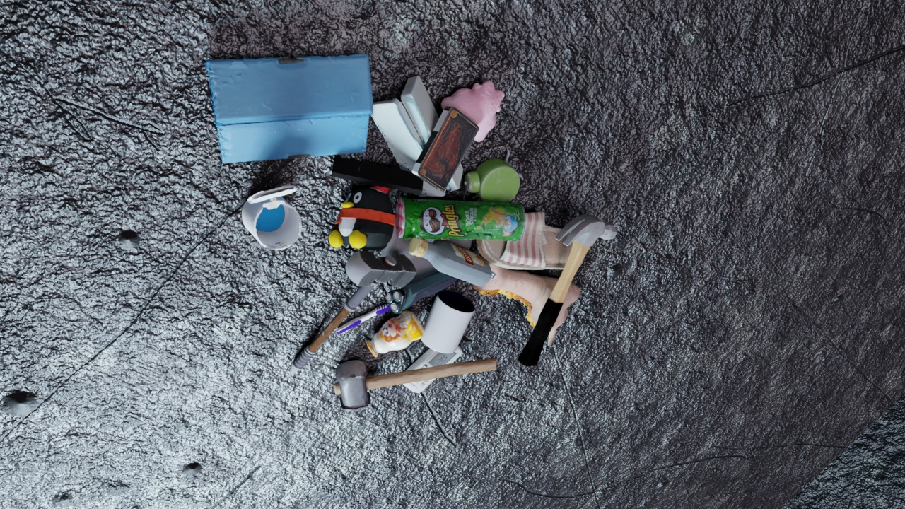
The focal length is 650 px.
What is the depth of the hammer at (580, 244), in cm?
127.5
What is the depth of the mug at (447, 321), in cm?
128.3
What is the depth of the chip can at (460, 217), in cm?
113.3
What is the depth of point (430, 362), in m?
1.333
